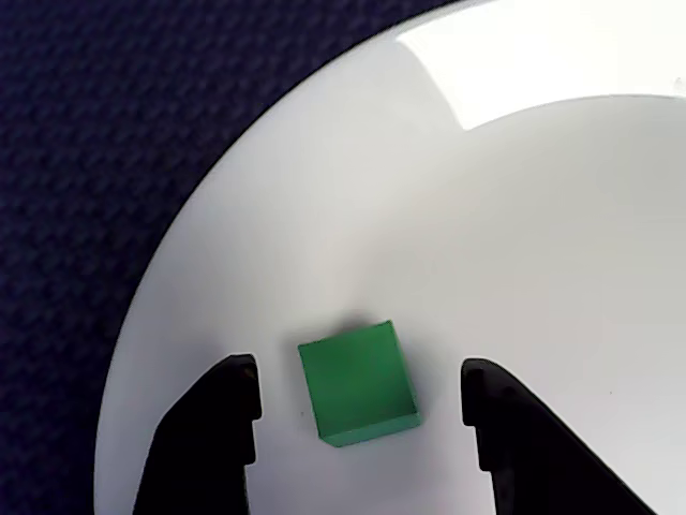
- From where this photo was taken, how far away is the spot at pixel (356, 135)?
- It's roughly 5.7 in from the lens.
- I want to know how far the spot at pixel (128, 192) is from the camera.
- The camera is 5.9 in from the spot at pixel (128, 192).
- Estimate the distance that separates the spot at pixel (121, 209) and the spot at pixel (128, 192).
- They're about 0.2 in apart.
